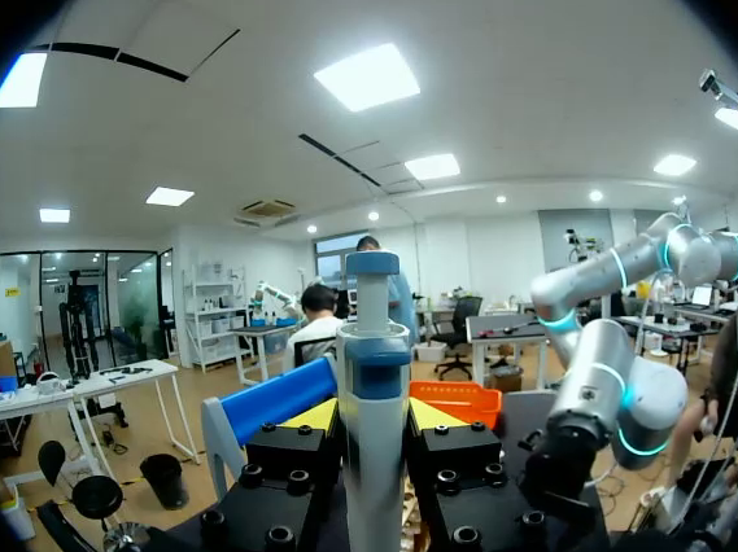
Query: Less than 5.1m between the lens and the surface at (317, 255)? (yes/no)
Result: No
Query: Please tell me the depth of the surface at (226, 153) as seen from the camera. (in meters) Just the number.
Result: 2.37
Query: Report the depth difference of the surface at (335, 228) with respect to the surface at (191, 328). (in meters) Just the number.
Result: 1.81
Query: Depth difference? the surface at (413, 255) vs. the surface at (479, 210). (in meters) Just the number.
Result: 0.78
Query: For this image, is the surface at (250, 240) less than 10m away from the camera? (yes/no)
Result: Yes
Query: need distance the surface at (250, 240) to the surface at (317, 255)
(in meters) Just the number.
Result: 1.76
